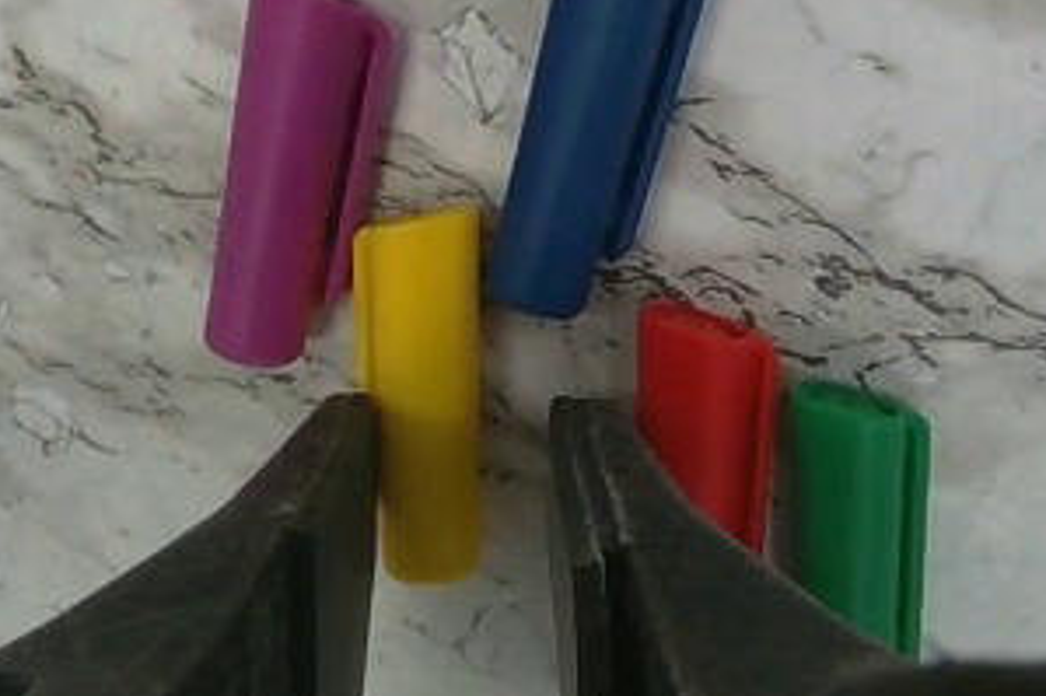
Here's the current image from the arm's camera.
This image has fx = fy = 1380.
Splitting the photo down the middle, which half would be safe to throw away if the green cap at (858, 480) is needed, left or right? Left
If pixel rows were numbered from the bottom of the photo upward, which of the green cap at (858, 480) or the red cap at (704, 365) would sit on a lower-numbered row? The green cap
